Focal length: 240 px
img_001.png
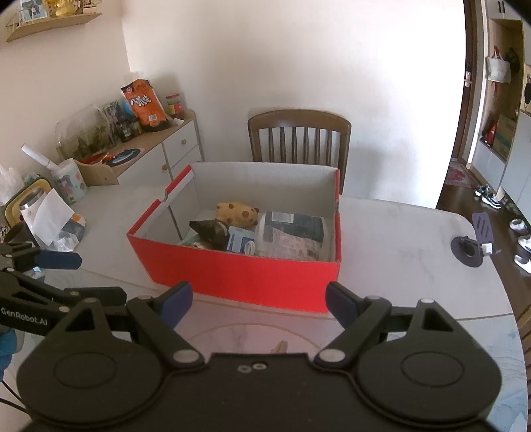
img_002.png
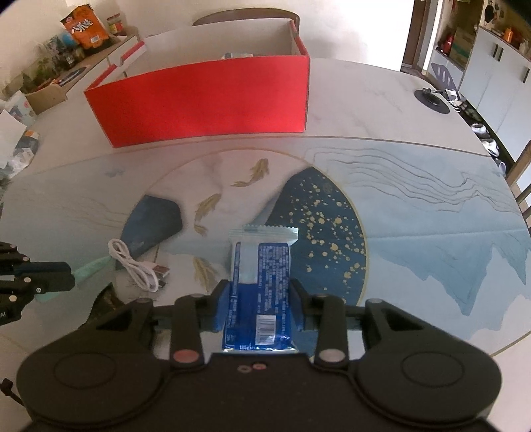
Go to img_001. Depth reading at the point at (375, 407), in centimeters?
About 3.8 cm
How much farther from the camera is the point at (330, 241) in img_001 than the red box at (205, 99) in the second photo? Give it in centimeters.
11.8 cm
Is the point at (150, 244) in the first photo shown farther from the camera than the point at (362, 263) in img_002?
Yep
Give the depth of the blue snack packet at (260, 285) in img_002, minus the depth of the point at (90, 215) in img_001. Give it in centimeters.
-42.5 cm
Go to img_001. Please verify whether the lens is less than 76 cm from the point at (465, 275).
Yep
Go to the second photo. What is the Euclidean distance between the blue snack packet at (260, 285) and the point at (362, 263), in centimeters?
About 11.4 cm
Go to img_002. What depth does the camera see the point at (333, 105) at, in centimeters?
About 33.5 cm
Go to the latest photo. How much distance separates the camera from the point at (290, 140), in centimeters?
About 29.4 cm
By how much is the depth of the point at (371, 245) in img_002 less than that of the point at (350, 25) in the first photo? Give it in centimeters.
48.2 cm
